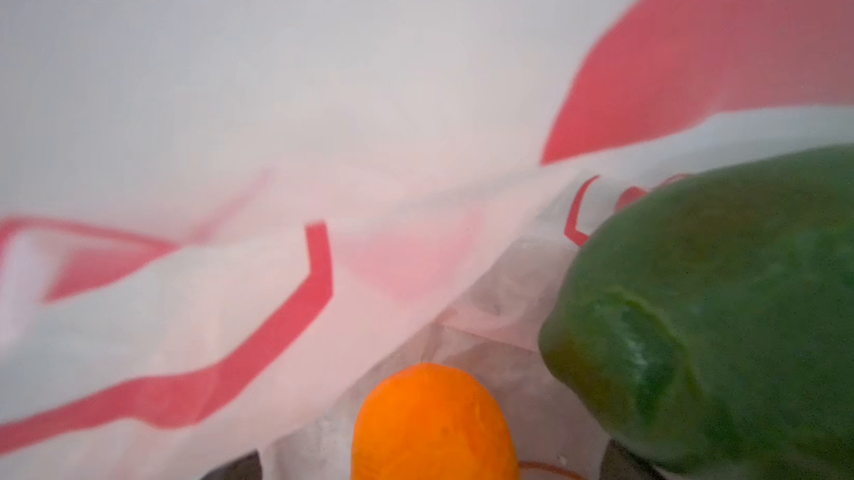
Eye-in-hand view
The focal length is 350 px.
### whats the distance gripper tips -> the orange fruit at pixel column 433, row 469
0.004m.

